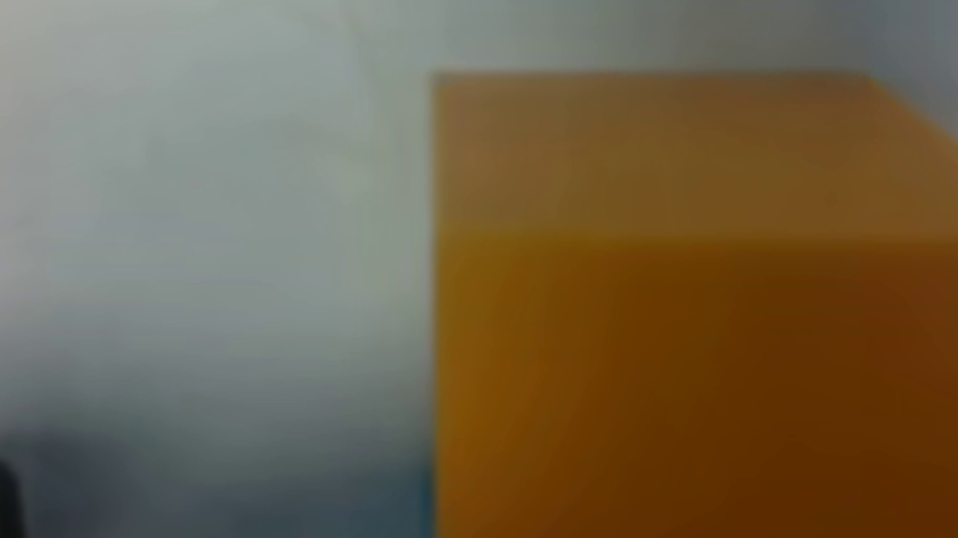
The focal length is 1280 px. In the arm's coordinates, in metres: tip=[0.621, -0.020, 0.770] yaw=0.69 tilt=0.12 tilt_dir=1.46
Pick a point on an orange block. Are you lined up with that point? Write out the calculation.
Orange block: at (733, 370)
Spot straight below the gripper: (486, 501)
Error right in the image ≈ 0.012 m
Error up in the image ≈ 0.027 m
Image right, in the arm's axes = (cos(yaw), sin(yaw)) = (cos(0.69), sin(0.69)) = (0.771, 0.637)
Image up, in the arm's axes = (-sin(yaw), cos(yaw)) = (-0.637, 0.771)
Move = error right · image right + error up · image up = 0.012 · (0.771, 0.637) + 0.027 · (-0.637, 0.771) = (-0.008, 0.028) m
Goal = tip + move = (0.621, -0.020) + (-0.008, 0.028) = (0.613, 0.008) m
Distance to move = √((-0.008)² + 0.028²) = 0.029 m
Lined up (within 0.02 m)? 0.029 ≥ 0.02, so no
